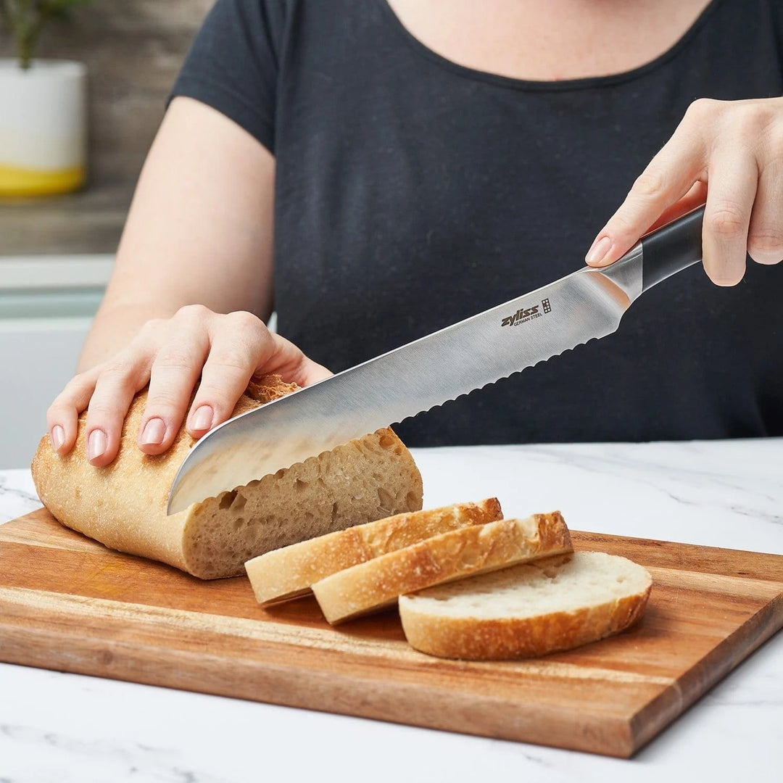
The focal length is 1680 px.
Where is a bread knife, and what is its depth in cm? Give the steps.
Pixel: (433, 367)
Edges: (170, 489), (699, 246)
Span in pixels = sqrt((699 - 170)**2 + (489 - 246)**2) = 582 px
Physical span ~ 22.5 cm
Depth = focal length * physical span / span in pixels = 1680 * 22.5 / 582 = 64.9 cm
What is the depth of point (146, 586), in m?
0.619
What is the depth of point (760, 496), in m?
0.728
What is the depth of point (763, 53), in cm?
86.3
